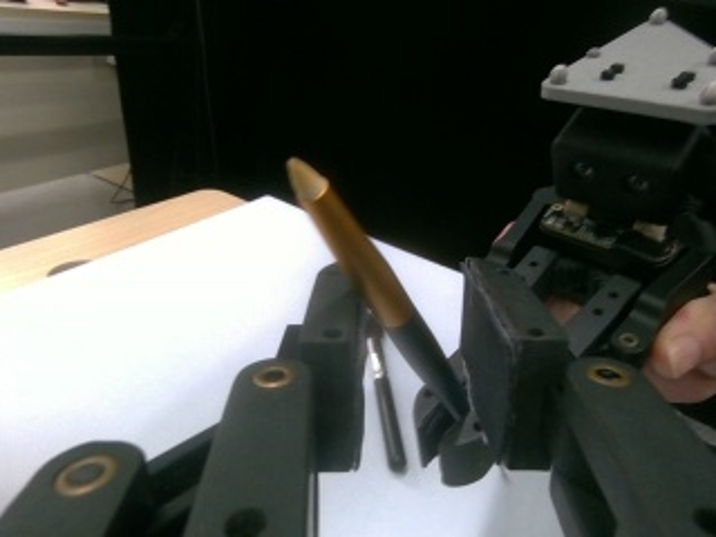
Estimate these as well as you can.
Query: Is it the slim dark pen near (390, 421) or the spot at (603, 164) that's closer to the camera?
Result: spot at (603, 164)
